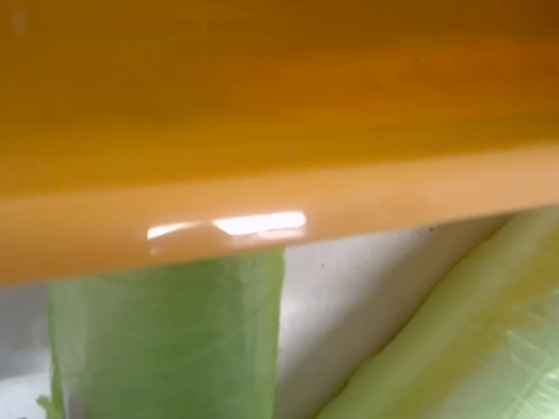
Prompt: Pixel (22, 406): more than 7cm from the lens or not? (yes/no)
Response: yes

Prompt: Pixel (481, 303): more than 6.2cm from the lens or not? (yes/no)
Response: yes

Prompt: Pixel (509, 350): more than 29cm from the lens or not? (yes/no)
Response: no

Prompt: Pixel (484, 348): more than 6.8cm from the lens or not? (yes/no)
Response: yes

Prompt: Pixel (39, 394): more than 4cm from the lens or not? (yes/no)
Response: yes

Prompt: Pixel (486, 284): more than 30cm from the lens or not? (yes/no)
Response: no

